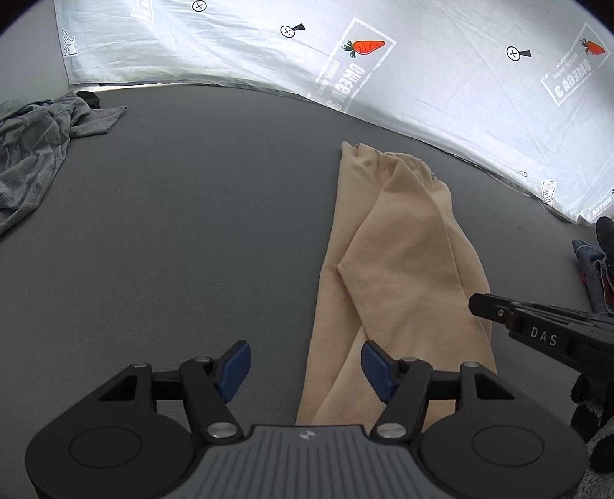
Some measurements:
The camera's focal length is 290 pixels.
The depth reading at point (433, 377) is 9.0 cm.
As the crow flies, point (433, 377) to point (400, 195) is 26.1 cm.
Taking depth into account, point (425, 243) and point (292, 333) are 15.7 cm apart.
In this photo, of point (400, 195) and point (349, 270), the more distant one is point (400, 195).
